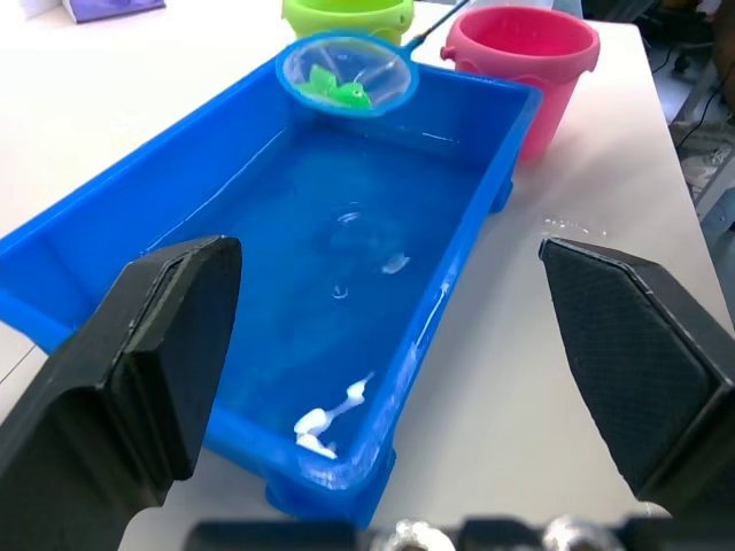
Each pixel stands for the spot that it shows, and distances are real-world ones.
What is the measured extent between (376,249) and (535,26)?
253mm

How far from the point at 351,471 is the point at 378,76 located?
229 mm

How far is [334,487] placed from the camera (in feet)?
0.426

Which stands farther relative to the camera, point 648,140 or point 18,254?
point 648,140

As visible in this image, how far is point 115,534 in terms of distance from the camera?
6.1 cm

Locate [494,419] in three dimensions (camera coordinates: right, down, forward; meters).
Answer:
(0.062, 0.069, 0.215)

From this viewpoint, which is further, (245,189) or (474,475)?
(245,189)

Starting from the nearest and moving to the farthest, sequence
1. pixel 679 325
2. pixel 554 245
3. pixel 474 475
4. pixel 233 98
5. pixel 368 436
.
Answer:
pixel 679 325 → pixel 554 245 → pixel 368 436 → pixel 474 475 → pixel 233 98

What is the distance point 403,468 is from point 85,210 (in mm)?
198

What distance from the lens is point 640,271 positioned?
7.1cm

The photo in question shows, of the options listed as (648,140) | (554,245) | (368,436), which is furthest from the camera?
(648,140)

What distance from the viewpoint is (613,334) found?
0.073 meters

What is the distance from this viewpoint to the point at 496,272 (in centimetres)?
28.2

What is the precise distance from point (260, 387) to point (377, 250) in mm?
111

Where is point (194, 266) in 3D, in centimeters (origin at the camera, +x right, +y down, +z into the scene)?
(-2.7, -0.1, 7.0)

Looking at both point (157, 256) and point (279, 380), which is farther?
point (279, 380)

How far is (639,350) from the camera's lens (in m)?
0.067

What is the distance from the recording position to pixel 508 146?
0.252 metres

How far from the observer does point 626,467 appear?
6.9 cm

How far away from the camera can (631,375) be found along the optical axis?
0.069 metres

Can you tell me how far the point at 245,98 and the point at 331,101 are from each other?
0.071 m

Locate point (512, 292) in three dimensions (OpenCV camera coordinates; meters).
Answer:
(0.089, 0.010, 0.271)

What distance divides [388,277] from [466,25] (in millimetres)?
223
